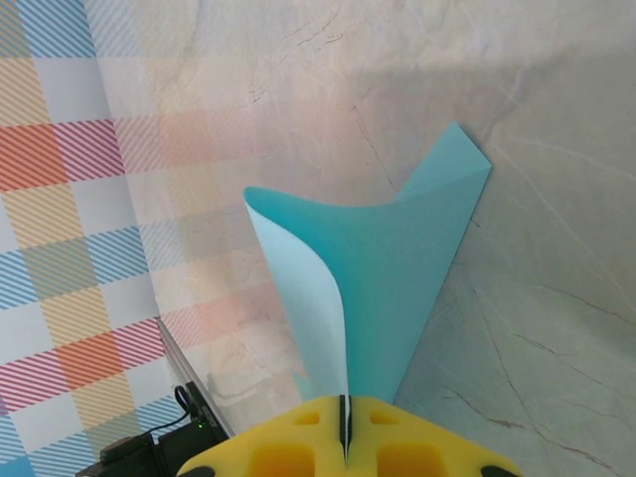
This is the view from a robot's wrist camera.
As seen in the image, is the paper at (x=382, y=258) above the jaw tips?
yes
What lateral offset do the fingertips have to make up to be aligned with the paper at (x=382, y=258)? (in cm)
right by 1.0 cm
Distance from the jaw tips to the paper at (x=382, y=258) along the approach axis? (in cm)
4.0 cm
